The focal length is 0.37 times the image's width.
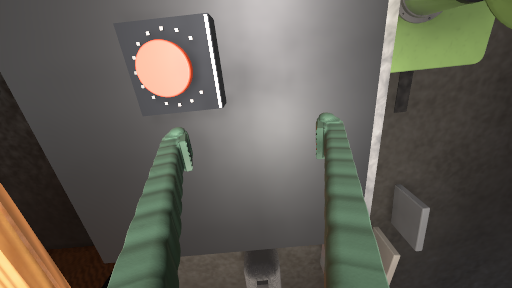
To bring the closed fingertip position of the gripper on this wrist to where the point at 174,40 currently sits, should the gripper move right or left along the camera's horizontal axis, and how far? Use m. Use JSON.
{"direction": "left", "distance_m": 0.155}

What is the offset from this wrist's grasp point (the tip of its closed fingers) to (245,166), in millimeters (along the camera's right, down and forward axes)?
(-26, 72, 339)

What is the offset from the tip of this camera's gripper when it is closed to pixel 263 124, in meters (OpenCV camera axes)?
(0.023, -0.042, 0.294)

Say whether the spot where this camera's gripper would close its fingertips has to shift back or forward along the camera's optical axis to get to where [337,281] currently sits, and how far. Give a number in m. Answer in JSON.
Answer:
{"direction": "back", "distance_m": 0.172}

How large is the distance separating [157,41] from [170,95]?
92 millimetres

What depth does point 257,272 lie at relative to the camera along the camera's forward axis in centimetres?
146.4

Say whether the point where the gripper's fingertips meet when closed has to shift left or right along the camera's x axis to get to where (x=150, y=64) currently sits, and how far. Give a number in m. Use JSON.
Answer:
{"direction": "left", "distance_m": 0.186}

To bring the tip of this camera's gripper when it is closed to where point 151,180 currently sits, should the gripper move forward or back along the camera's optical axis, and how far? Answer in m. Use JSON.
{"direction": "back", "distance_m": 0.102}

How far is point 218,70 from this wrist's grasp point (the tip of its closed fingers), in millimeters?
259

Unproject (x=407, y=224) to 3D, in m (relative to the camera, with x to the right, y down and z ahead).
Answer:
(1.088, 0.578, 1.451)

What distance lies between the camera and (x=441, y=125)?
1362mm

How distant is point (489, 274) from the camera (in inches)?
76.18

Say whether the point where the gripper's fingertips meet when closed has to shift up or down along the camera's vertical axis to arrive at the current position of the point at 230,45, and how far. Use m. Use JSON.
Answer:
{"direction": "up", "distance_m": 0.214}

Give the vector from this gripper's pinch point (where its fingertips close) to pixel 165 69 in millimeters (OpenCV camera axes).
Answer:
(-161, -127, 134)

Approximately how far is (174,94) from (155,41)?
0.303 feet

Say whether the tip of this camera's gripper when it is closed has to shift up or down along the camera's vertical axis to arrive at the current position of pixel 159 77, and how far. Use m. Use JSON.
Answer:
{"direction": "up", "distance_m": 0.114}

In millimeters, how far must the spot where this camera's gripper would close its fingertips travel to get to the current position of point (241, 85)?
290

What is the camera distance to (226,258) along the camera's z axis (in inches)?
70.65

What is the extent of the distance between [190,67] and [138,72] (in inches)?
3.73

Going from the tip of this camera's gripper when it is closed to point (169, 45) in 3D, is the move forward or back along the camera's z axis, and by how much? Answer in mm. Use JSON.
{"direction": "forward", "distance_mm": 120}
